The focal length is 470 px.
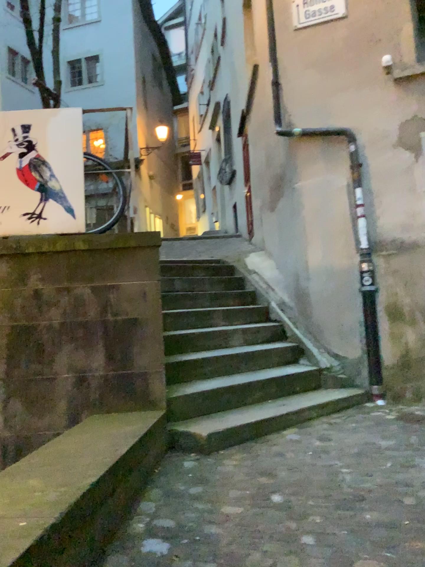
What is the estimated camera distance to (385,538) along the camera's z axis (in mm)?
1904

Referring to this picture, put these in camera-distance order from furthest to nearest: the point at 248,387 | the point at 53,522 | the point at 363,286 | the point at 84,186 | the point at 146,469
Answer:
the point at 363,286 → the point at 248,387 → the point at 84,186 → the point at 146,469 → the point at 53,522

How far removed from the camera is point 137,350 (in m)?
3.09

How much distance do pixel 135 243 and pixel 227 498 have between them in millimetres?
1666

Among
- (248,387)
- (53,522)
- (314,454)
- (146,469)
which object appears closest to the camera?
(53,522)

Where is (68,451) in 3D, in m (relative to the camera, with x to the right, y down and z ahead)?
(-0.68, 0.83, 2.21)

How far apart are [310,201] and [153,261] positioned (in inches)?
78.6

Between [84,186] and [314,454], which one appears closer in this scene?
[314,454]

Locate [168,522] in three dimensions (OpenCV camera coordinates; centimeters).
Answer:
(-19, 109, 207)

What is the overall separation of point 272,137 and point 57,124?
7.86 feet

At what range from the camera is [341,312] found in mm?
4203

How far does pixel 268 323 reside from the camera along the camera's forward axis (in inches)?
184

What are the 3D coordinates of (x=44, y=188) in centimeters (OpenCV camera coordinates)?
(-115, -61, 321)

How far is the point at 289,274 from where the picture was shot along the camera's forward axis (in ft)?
16.1

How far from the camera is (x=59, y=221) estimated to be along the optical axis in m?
3.21

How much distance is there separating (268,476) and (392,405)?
159 cm

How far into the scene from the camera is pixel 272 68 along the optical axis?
4727 mm

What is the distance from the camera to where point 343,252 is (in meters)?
4.25

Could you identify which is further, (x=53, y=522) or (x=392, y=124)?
(x=392, y=124)

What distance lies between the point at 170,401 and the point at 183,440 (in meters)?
0.38

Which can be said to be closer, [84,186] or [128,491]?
[128,491]

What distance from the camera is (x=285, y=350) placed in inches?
166

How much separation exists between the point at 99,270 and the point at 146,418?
1027 millimetres
